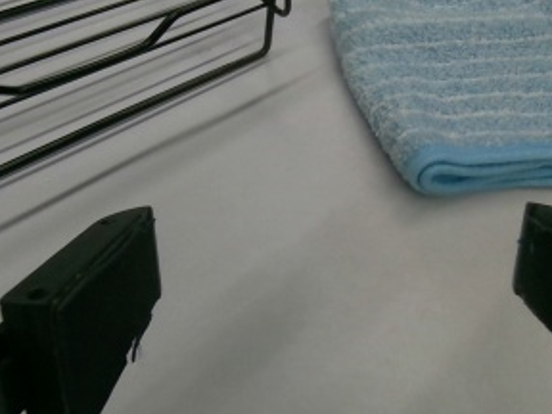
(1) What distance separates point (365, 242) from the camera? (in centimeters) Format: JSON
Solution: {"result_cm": 17.4}
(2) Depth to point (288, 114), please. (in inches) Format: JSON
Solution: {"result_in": 8.3}
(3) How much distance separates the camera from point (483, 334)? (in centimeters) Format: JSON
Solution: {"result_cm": 15.6}
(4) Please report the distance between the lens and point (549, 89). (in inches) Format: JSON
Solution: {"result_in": 8.0}
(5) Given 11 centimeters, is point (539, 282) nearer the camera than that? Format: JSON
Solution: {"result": true}
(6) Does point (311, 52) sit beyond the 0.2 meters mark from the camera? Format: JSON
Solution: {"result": true}
